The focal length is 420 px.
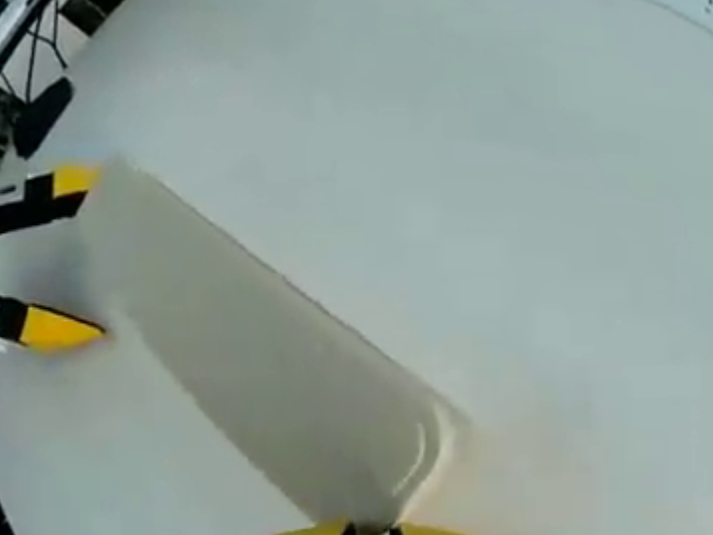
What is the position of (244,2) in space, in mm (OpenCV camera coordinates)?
(-89, -215, 280)

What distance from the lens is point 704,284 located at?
119 millimetres

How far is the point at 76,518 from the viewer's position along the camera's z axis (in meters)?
0.19

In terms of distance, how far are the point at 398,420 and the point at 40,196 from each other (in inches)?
9.85

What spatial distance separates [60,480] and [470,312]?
0.884ft

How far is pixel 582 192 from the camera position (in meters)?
0.15

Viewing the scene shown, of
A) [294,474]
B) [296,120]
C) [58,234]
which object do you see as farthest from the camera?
[58,234]

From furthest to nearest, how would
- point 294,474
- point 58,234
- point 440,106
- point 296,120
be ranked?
point 58,234
point 296,120
point 440,106
point 294,474

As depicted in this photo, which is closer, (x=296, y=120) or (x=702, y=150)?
(x=702, y=150)

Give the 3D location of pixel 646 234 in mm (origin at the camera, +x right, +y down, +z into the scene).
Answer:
(109, -17, 133)

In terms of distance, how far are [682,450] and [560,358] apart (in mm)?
59

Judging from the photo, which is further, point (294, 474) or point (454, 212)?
point (454, 212)

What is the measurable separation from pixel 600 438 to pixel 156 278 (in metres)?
0.19

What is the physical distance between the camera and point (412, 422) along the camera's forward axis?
4.48 inches

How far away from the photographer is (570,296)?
13.6 centimetres

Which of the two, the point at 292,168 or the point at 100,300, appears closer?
the point at 292,168

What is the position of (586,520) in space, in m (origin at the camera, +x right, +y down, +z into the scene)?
(0.079, 0.083, 0.109)

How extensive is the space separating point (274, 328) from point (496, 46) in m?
0.17

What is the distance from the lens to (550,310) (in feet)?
0.45

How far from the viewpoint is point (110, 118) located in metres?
0.29

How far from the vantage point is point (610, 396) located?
12.0 centimetres

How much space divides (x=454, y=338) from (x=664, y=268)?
8.6 cm

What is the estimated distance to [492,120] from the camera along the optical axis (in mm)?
170
